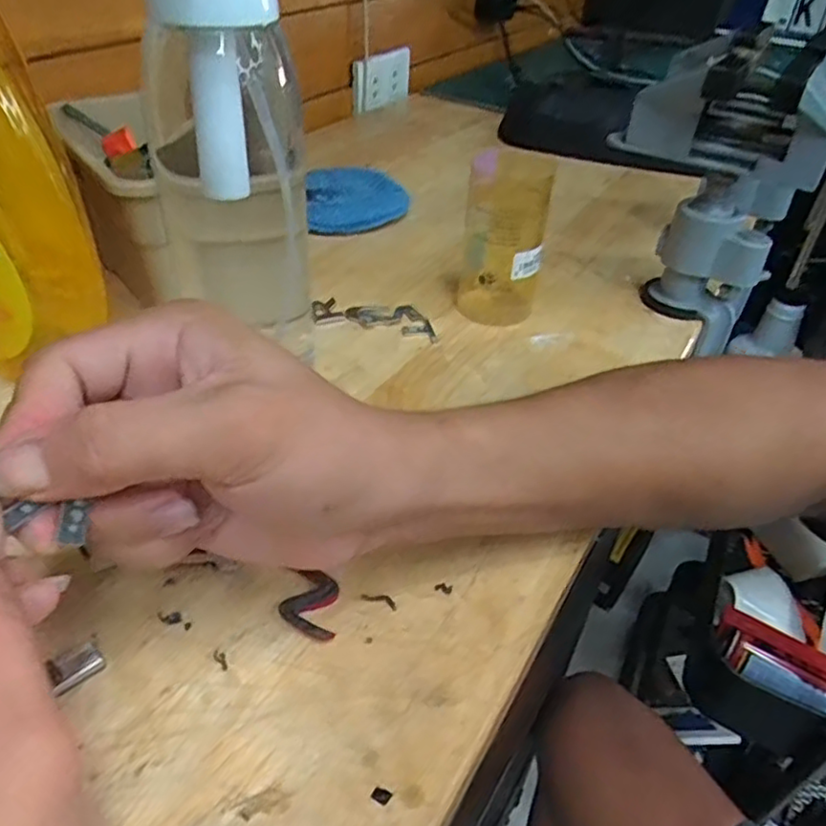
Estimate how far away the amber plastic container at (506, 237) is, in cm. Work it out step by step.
Edge pixels: (515, 150), (488, 325)
Actual size: about 11.3 cm
Size in pixels = sqrt((515 - 488)^2 + (325 - 150)^2) = 177 px
Focal length: about 660 px
Distance from the camera = focal length * actual size / size in pixels = 660 * 11.3 / 177 = 42.1 cm
